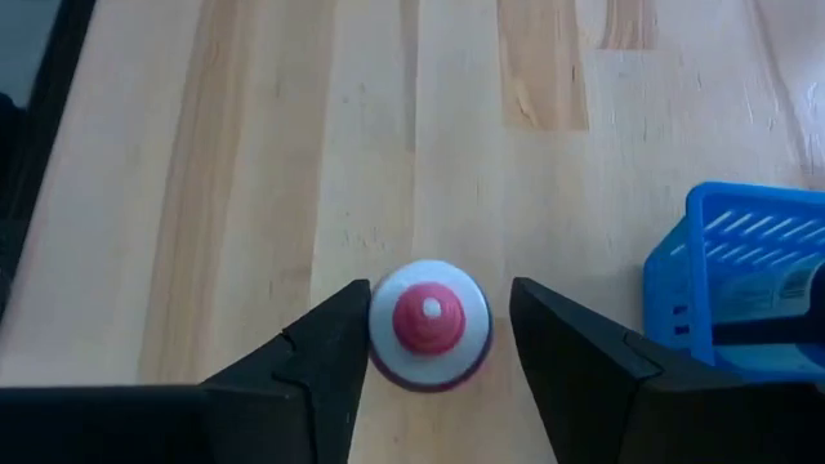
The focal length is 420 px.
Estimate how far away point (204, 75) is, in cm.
22.6
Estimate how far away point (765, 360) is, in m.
0.138
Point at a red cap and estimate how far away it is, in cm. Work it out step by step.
Position in the image: (428, 316)
Edge pixels: (429, 282), (429, 355)
Size in pixels = 355 - 282 = 73 px
True size ≈ 1.5 cm
Distance from the camera = focal length · true size / size in pixels = 420 · 1.5 / 73 = 8.6 cm
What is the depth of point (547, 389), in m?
0.087
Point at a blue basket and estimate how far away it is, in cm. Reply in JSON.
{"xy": [749, 231], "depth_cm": 15.6}
